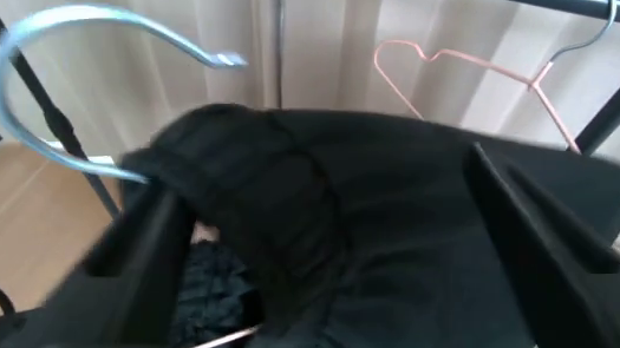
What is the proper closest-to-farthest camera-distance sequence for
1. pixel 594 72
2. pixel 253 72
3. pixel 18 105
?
pixel 594 72 → pixel 253 72 → pixel 18 105

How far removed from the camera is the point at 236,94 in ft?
3.313

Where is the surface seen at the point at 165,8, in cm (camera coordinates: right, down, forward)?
(-32.4, -37.3, 84.6)

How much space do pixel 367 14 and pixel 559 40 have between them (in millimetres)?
353

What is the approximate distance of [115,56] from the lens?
1.015 meters

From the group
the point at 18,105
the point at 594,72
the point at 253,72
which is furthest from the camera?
the point at 18,105

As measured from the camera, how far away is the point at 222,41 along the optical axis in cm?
89.1

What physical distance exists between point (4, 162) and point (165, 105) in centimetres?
110.8

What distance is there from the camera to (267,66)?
0.909m

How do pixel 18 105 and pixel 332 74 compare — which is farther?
pixel 18 105

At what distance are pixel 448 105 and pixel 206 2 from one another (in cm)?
58.9

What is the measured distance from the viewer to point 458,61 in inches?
30.68

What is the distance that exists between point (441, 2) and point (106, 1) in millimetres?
741

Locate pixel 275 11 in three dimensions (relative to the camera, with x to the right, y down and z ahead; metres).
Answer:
(-0.071, -0.346, 0.799)

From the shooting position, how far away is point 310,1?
2.552 ft

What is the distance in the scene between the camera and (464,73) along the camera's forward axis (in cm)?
79.3

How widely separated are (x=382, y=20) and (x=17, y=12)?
0.986 metres

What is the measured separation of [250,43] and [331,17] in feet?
0.652

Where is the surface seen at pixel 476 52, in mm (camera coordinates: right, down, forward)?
(333, -242, 748)

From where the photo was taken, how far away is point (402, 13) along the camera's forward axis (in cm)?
74.6

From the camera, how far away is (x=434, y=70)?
82.1cm

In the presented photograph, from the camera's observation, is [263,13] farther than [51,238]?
No

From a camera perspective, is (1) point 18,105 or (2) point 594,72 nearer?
(2) point 594,72
